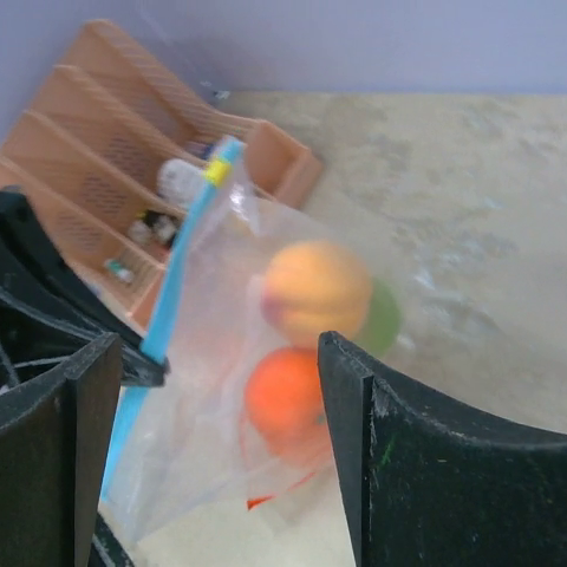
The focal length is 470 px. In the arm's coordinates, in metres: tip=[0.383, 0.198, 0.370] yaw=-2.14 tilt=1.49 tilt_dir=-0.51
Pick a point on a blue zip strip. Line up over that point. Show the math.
Blue zip strip: at (156, 343)
Spot straight below the gripper: (475, 492)
Offset right in the picture ≈ -0.081 m
Offset up in the picture ≈ 0.043 m
Picture right, in the arm's axes = (cos(yaw), sin(yaw)) = (cos(-2.14), sin(-2.14)) = (-0.539, -0.842)
Picture up, in the arm's axes = (-sin(yaw), cos(yaw)) = (0.842, -0.539)
Move = offset right × picture right + offset up × picture up = -0.081 × (-0.539, -0.842) + 0.043 × (0.842, -0.539) = (0.080, 0.045) m
Goal = tip + move = (0.383, 0.198) + (0.080, 0.045) = (0.463, 0.243) m
Distance to move = √(0.080² + 0.045²) = 0.092 m
Lined up before the move (within 0.02 m)? 0.092 ≥ 0.02, so no
